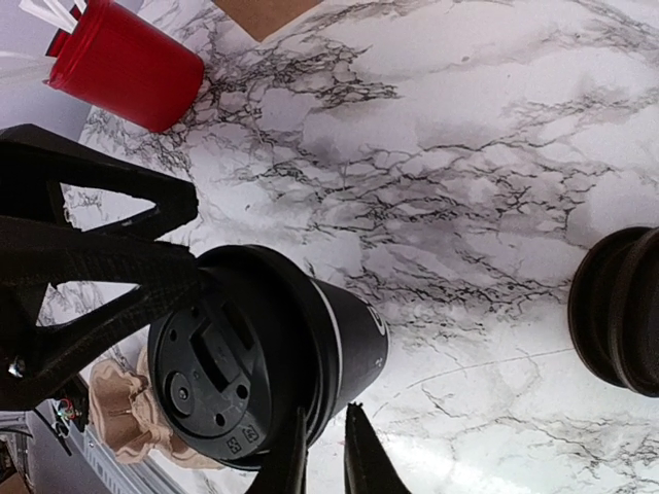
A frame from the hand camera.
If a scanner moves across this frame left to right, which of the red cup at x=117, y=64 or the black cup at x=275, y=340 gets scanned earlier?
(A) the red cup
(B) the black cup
(A)
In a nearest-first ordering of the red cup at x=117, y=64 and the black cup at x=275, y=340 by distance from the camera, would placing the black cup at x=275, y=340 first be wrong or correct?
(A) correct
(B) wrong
(A)
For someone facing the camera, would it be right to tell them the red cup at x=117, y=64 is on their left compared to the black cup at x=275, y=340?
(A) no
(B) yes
(A)
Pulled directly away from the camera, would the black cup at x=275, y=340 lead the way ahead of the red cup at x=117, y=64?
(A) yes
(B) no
(B)
